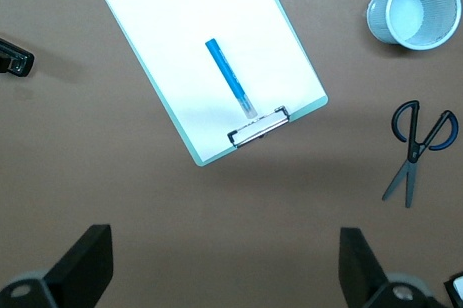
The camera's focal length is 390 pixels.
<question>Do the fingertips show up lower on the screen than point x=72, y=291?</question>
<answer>no</answer>
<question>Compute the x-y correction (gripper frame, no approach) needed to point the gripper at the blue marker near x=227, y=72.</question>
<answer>2.5 centimetres to the left / 4.9 centimetres up</answer>
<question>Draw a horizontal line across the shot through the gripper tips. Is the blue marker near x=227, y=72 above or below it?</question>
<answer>above</answer>
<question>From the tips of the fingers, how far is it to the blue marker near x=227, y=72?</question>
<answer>40.4 centimetres</answer>
